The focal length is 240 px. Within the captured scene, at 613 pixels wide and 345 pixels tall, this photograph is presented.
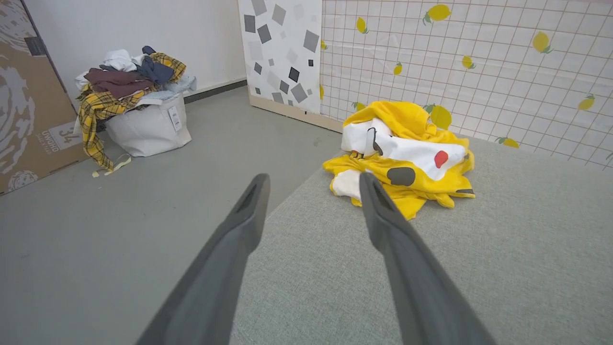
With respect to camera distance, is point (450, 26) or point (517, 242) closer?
point (517, 242)

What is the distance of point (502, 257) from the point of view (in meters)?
0.238

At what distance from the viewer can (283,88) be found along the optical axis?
1.372 metres

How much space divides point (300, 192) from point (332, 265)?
127 mm

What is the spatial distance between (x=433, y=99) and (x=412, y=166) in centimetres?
79.5

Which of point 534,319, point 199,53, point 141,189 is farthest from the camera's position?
point 199,53

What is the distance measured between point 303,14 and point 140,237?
113.1 centimetres

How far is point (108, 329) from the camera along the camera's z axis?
53.4 cm

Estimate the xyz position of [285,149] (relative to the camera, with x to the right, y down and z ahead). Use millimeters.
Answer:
(-103, -75, 1189)

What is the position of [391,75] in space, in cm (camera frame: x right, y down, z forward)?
(36.3, -37.2, 97.8)

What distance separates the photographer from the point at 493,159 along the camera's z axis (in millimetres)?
392

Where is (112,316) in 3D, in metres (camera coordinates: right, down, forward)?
(-0.487, 0.387, 0.559)

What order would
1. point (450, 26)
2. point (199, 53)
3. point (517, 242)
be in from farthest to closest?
point (199, 53) > point (450, 26) > point (517, 242)

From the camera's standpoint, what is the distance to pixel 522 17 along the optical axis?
667 mm

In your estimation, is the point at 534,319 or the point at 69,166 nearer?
the point at 534,319

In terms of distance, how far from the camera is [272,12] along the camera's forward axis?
3.820 ft

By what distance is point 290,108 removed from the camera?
141.4cm

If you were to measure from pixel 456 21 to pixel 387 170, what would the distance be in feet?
2.611

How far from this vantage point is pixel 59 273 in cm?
65.3

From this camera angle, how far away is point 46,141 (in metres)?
1.014

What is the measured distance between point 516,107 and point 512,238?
2.529 feet

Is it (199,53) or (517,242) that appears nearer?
(517,242)

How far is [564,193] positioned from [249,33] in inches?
57.23
